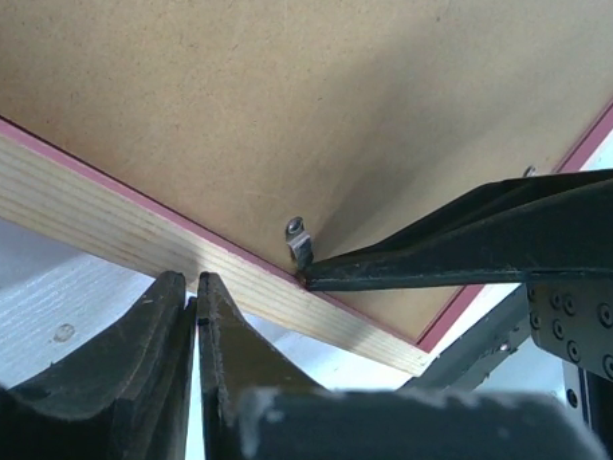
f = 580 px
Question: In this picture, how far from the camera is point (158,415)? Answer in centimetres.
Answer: approximately 9.1 centimetres

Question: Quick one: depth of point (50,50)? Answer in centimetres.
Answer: approximately 10.4 centimetres

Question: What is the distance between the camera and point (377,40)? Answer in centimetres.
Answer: approximately 17.2 centimetres

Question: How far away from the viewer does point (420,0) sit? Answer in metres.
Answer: approximately 0.176 metres

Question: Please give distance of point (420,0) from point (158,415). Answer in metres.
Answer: approximately 0.141 metres

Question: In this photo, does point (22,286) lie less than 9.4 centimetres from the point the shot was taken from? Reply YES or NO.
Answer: NO

